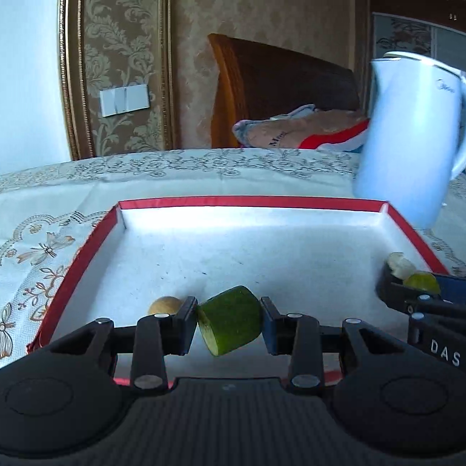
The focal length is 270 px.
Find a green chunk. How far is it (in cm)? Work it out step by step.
Location: (229, 319)
Endpoints: (218, 294), (243, 345)
Apparent span = √((243 − 218)² + (345 − 294)²) = 57 px
Actual span ≈ 3.0 cm
Distance = focal length × actual span ÷ apparent span = 270 × 3.0 ÷ 57 = 14.2 cm
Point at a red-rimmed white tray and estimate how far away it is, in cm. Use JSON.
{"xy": [315, 254], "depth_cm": 25.5}
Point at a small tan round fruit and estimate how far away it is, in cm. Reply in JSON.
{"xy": [167, 304], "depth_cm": 17.4}
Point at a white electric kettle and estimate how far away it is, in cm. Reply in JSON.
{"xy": [410, 159], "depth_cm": 27.6}
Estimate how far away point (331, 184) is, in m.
0.41
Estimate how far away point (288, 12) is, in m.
1.17
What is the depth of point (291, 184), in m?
0.40
